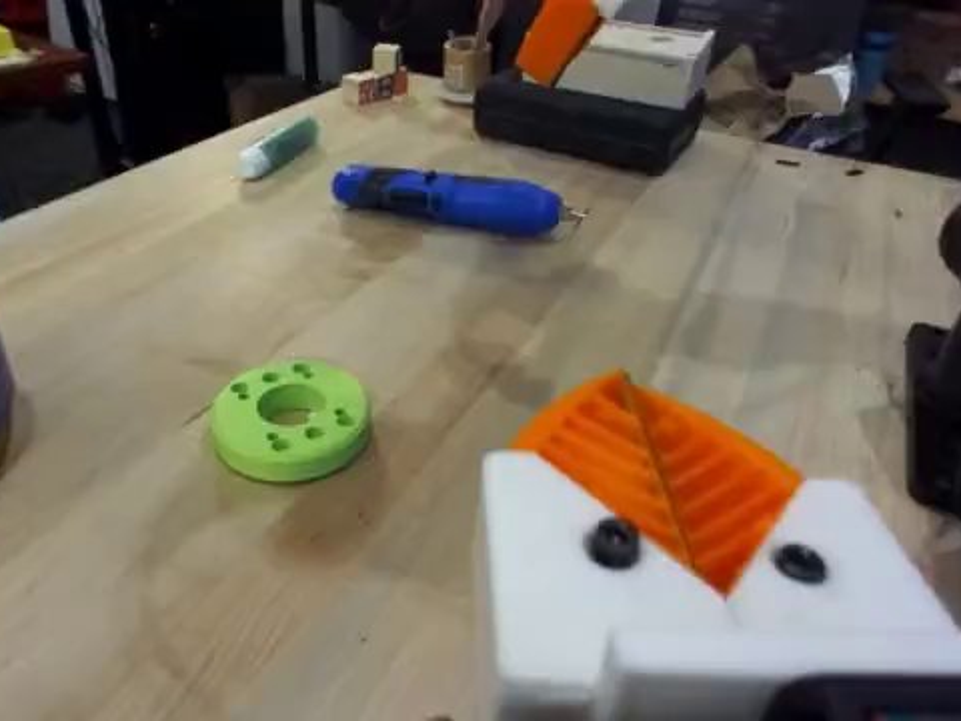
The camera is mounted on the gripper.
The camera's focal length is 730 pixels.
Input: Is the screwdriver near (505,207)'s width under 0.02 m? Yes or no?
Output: No
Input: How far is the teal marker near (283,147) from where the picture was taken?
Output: The camera sees the teal marker near (283,147) at a depth of 74.5 cm.
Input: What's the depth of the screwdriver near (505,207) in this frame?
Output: In camera coordinates, the screwdriver near (505,207) has a depth of 61.8 cm.
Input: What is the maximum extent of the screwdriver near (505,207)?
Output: Along its longest axis, the screwdriver near (505,207) measures 23.4 cm.
